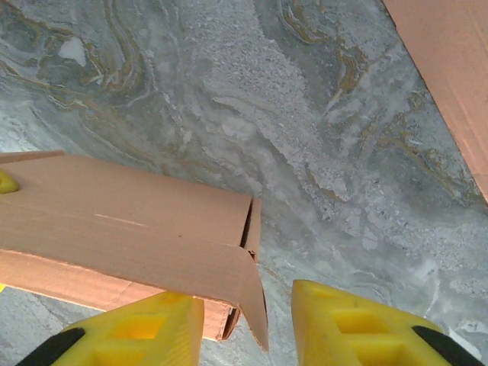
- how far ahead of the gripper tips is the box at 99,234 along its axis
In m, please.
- 0.019 metres forward.
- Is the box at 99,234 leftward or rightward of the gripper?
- Left, I think.
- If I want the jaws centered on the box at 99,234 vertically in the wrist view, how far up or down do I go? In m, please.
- Offset is 0.010 metres up.
